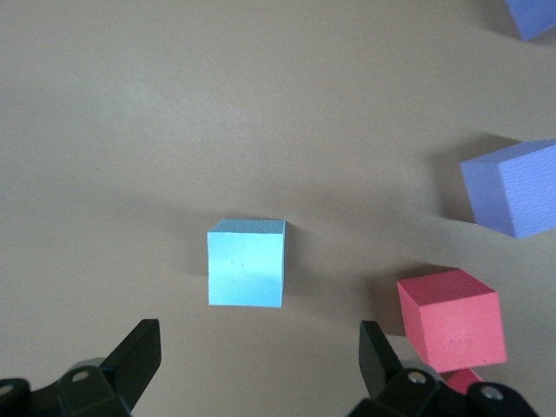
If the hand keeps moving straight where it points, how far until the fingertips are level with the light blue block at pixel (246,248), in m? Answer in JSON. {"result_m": 0.102}
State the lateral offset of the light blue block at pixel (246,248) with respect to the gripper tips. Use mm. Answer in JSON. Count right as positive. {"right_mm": -17}
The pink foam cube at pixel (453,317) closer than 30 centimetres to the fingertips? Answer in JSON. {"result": true}
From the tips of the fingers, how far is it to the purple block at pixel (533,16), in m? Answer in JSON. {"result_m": 0.320}
